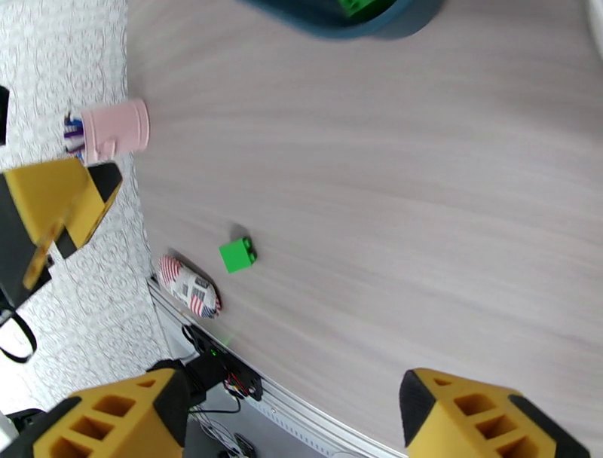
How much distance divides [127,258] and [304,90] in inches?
23.70

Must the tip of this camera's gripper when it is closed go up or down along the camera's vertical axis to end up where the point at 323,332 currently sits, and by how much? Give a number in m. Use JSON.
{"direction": "down", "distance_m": 0.053}

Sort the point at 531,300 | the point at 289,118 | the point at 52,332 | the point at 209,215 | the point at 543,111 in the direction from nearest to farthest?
the point at 543,111, the point at 531,300, the point at 289,118, the point at 209,215, the point at 52,332

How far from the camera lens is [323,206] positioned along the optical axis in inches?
10.35

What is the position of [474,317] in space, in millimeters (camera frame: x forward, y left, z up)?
(197, -128, -61)

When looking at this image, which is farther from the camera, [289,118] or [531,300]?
[289,118]

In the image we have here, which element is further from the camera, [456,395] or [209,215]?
[209,215]

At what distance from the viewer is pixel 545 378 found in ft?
0.525

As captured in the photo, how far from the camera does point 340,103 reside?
218 mm

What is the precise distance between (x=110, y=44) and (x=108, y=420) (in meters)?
0.700

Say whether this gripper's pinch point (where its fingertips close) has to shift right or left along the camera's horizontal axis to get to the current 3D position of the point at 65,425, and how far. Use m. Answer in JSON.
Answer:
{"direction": "left", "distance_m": 0.058}

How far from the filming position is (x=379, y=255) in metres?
0.240

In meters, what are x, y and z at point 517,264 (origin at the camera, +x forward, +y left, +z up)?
(0.165, -0.141, -0.020)

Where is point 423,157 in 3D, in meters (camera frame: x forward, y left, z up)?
(0.191, -0.082, 0.049)

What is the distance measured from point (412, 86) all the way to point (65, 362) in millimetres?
848

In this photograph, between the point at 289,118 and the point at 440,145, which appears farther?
the point at 289,118

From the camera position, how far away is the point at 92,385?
24.39 inches

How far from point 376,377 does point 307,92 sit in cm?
26.8

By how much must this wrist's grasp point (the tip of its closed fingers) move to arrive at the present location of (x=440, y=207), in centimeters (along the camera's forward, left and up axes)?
(10.4, -9.2, 6.6)

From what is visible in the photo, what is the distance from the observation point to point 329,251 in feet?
0.901

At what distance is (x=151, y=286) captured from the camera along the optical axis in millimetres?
689

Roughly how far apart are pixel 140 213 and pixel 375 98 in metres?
0.613

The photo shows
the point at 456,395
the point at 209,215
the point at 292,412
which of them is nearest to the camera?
the point at 456,395

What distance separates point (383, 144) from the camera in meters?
0.207

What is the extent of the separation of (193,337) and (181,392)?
0.505 metres

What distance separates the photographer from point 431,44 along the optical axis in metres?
0.157

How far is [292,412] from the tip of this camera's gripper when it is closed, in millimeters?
404
